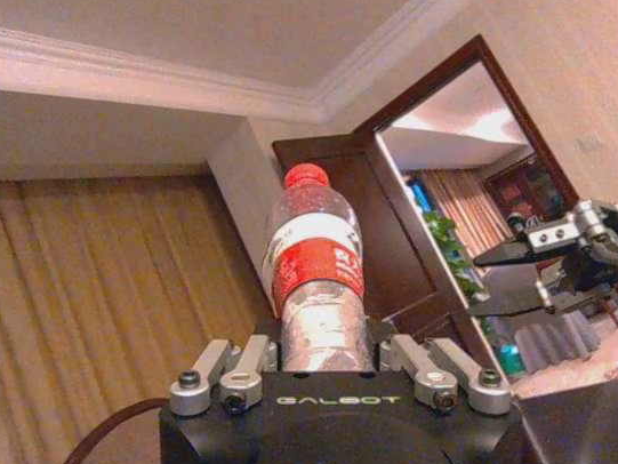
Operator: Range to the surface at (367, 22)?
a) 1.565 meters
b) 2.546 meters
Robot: b
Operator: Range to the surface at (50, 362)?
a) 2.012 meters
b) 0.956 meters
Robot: a
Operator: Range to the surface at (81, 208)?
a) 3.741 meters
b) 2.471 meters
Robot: b
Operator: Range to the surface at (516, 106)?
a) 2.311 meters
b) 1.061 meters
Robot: a
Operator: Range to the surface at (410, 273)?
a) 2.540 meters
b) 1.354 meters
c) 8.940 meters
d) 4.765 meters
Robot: a
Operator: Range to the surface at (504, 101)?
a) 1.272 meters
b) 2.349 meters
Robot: b
